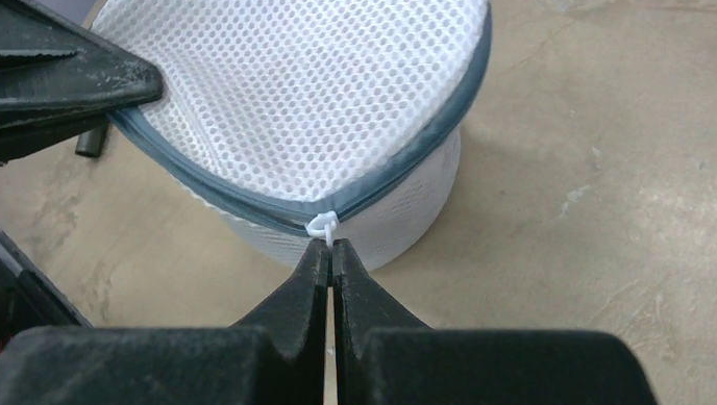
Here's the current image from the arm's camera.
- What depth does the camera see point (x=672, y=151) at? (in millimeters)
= 234
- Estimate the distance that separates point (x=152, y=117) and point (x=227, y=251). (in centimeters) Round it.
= 18
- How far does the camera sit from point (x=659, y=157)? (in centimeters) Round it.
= 24
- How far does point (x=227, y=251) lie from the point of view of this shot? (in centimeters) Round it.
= 34
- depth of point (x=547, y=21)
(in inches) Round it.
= 11
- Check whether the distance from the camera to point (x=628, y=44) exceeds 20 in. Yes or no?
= No
